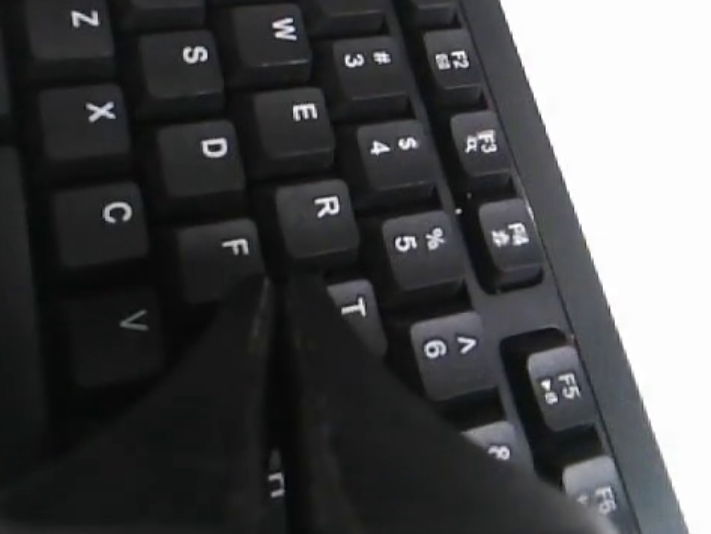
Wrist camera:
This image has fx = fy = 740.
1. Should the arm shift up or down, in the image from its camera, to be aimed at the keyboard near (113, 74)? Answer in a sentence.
In the camera picture, the vertical way to aim at the keyboard is up.
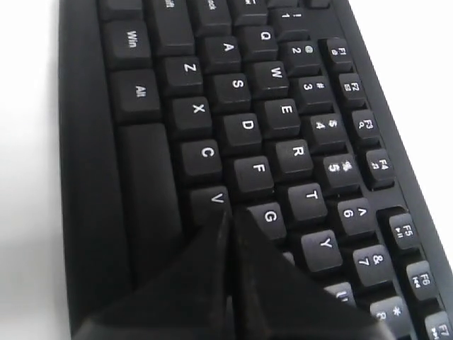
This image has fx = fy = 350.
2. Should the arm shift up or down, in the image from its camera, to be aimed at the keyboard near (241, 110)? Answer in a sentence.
In the camera picture, the vertical way to aim at the keyboard is up.
